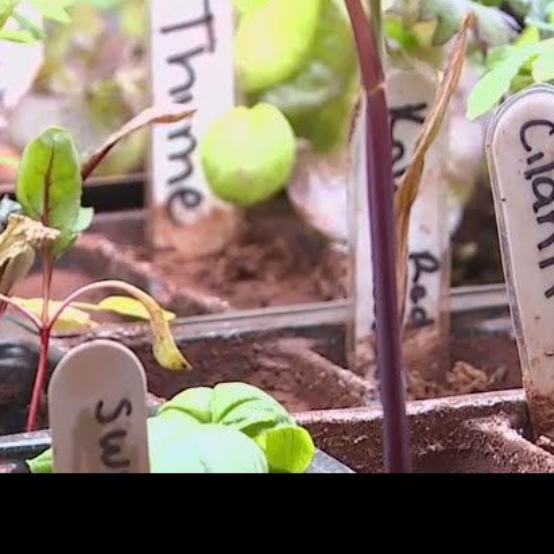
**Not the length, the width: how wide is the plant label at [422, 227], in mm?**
21

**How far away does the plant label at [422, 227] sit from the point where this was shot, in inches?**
18

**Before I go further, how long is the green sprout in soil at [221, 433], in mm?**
52

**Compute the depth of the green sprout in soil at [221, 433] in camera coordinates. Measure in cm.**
37

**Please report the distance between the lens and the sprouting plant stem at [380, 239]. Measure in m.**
0.40

